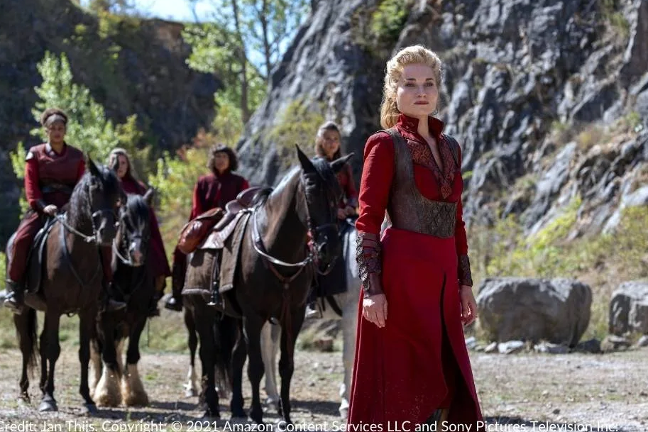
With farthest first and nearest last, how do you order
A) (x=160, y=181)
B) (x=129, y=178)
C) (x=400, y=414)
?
(x=160, y=181)
(x=129, y=178)
(x=400, y=414)

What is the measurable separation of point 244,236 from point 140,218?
8.03ft

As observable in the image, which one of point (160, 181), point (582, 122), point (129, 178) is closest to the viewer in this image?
point (129, 178)

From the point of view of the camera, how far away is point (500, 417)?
47.0ft

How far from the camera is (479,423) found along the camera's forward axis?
771 cm

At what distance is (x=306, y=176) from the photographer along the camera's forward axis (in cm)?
1316

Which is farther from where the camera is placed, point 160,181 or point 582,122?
point 160,181

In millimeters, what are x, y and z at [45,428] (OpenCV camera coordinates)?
(-1981, 1511, 12072)

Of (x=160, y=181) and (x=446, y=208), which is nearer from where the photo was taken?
(x=446, y=208)

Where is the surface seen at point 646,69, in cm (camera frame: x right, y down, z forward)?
(667, -304, 3508)

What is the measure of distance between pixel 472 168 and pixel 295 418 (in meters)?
24.5

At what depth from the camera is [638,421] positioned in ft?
41.9

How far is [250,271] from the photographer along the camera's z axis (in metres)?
14.1

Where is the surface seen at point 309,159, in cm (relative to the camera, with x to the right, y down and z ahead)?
(-11, -44, 1334)

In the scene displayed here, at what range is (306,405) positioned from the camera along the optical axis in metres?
17.3

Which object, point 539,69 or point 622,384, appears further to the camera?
point 539,69

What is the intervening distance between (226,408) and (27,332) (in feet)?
7.62

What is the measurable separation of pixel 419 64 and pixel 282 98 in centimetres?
4235

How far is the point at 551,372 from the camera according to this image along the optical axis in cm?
1921

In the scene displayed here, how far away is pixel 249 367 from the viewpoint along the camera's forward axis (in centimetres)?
1392

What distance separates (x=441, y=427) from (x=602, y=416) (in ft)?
20.0

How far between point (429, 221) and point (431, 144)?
0.47 metres

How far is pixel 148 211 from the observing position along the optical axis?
679 inches
